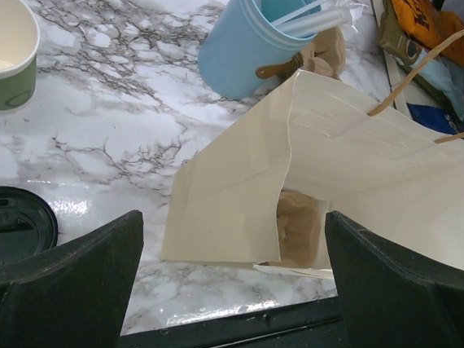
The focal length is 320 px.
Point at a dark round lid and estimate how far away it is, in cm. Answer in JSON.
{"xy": [20, 221], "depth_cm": 31.6}
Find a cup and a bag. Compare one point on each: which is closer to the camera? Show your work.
Cup: pixel (242, 43), depth ≈ 37.9 cm
Bag: pixel (315, 139), depth ≈ 27.5 cm
Compare the depths: 27.5 < 37.9
Closer to the camera: bag
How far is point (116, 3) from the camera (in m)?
0.429
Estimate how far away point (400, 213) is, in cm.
34.0
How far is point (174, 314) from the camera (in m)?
0.377
